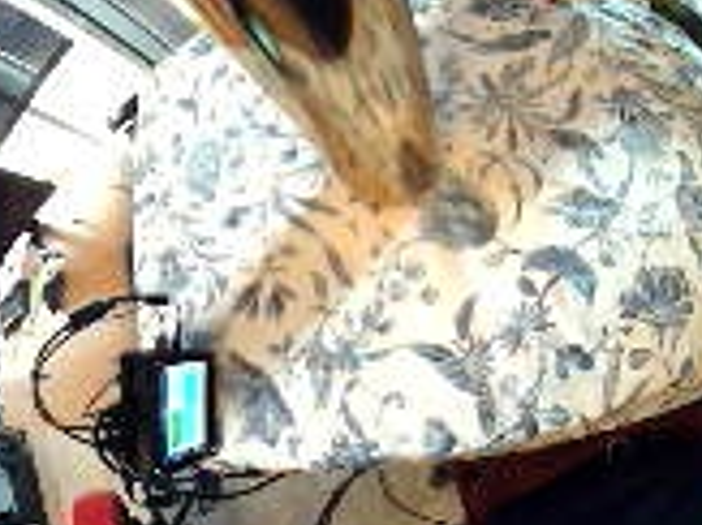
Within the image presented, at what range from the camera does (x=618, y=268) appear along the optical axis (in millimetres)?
306

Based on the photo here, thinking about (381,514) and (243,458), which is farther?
(381,514)

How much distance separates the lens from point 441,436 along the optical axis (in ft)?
1.06

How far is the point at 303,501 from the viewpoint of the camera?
1.19m

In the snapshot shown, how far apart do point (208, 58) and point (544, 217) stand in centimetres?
62.9

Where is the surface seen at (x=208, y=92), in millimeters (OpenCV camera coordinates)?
(-246, -308, 530)

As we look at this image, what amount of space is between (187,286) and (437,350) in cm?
35.5

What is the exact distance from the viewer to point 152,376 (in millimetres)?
321

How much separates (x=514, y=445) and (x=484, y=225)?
0.770 feet

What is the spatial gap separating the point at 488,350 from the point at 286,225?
0.28 metres

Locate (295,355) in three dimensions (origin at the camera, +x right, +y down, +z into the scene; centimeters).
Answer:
(-6.6, 11.0, 38.7)

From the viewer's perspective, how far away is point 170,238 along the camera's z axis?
0.49 metres

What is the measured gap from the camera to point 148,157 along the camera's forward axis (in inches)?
21.52

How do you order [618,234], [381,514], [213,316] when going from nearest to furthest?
[618,234]
[213,316]
[381,514]

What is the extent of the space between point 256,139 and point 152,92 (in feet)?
1.14

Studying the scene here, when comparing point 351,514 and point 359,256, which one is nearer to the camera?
point 359,256

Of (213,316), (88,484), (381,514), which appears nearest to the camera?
(213,316)

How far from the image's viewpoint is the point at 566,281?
1.048 feet

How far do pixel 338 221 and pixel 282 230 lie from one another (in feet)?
0.25

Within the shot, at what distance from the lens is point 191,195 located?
490mm

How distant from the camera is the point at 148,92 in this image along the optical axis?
0.60 meters

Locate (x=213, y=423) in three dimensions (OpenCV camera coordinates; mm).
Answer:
(-185, 220, 402)
